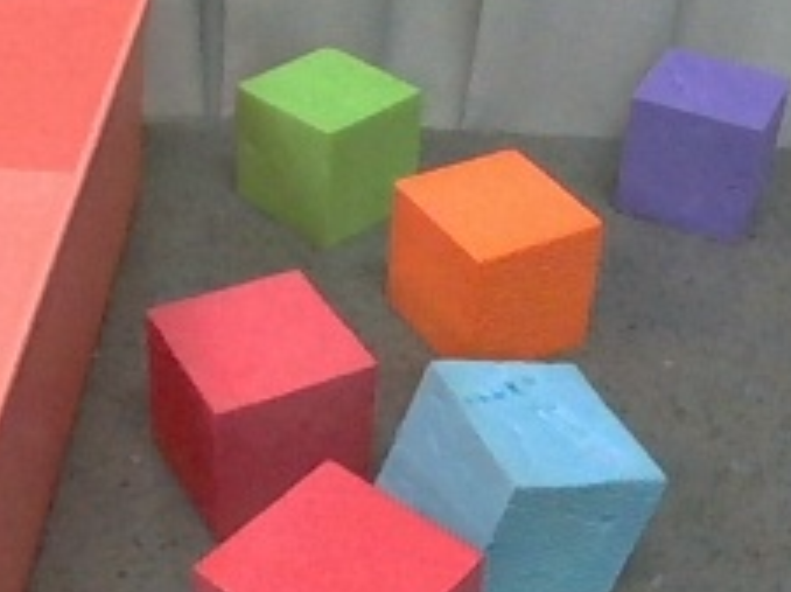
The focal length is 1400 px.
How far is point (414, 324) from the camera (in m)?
0.579
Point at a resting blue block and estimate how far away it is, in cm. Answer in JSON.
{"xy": [509, 453], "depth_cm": 41.7}
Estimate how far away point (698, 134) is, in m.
0.627
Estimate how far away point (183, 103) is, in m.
0.723
